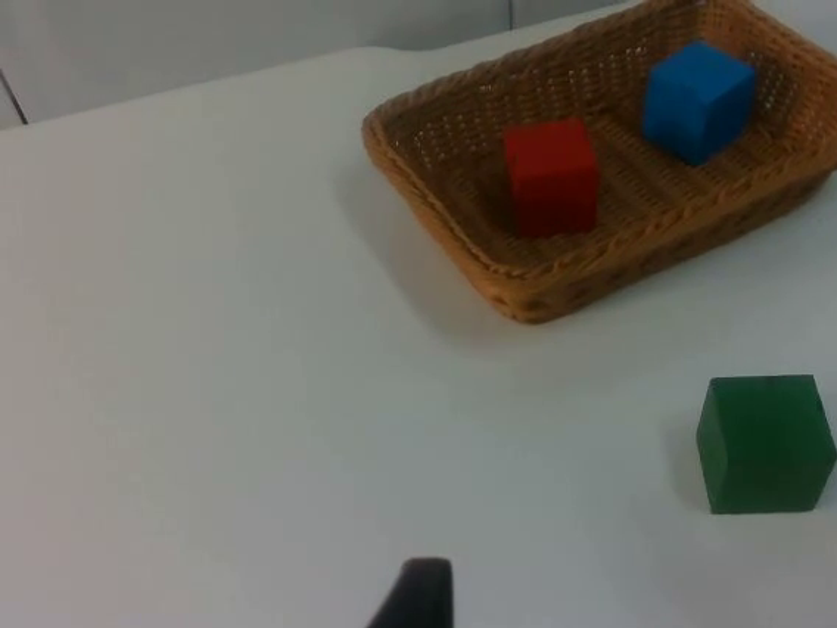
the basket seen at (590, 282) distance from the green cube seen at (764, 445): 145 mm
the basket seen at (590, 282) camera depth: 514 mm
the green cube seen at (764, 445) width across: 68 mm
